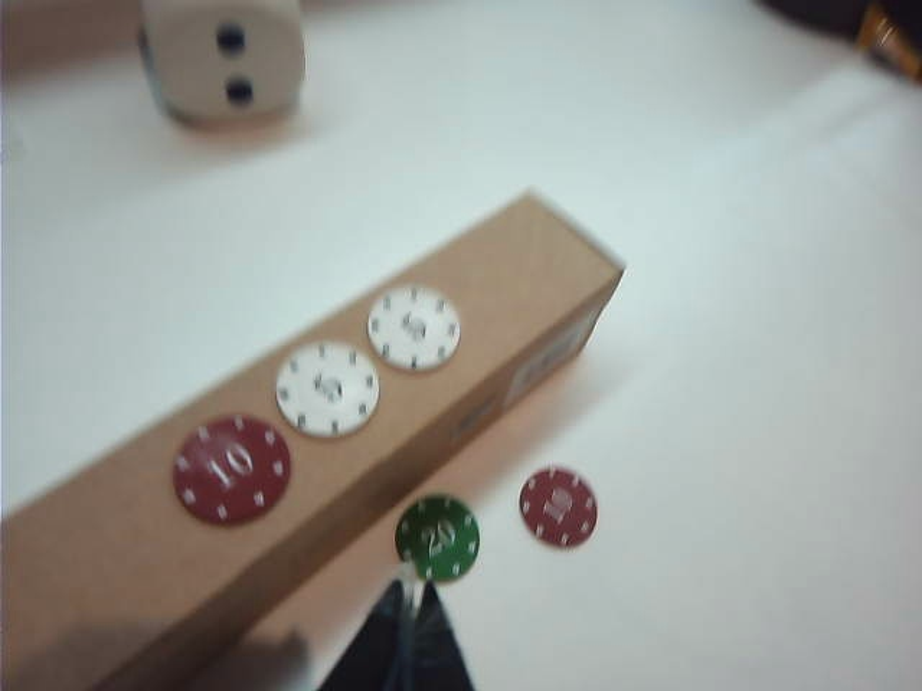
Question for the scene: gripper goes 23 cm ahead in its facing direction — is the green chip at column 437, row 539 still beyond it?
nope
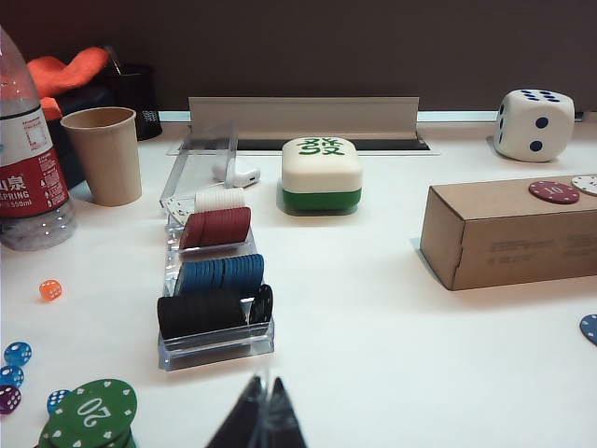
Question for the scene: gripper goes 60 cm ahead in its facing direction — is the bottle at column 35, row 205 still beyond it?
nope
